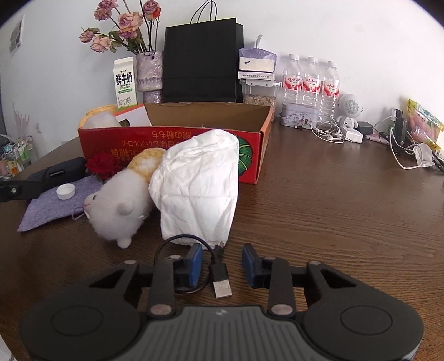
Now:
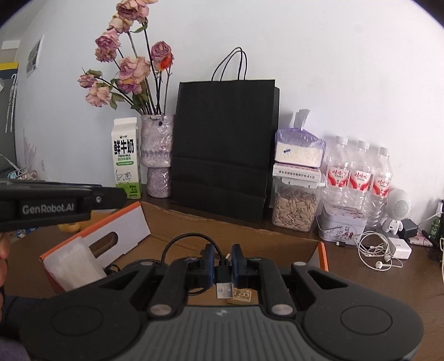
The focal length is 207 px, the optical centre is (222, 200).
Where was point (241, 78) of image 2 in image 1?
[212, 19]
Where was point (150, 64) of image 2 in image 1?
[143, 16]
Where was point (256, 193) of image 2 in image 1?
[229, 95]
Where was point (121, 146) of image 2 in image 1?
[121, 78]
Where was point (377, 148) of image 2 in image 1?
[326, 63]
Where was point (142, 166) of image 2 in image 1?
[138, 92]
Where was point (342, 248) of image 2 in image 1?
[299, 129]
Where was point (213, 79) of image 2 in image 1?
[191, 22]
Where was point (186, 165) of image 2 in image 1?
[174, 84]
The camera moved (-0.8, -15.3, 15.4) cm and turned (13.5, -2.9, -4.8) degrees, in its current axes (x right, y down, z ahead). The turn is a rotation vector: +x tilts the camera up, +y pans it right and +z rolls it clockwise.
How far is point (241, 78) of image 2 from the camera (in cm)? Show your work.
In image 1: (212, 19)
Lens distortion: too large to triangulate
Depth by eye: about 48.5 cm
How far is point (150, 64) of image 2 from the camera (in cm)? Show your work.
In image 1: (143, 16)
Lens distortion: too large to triangulate
Depth by eye: about 39.8 cm
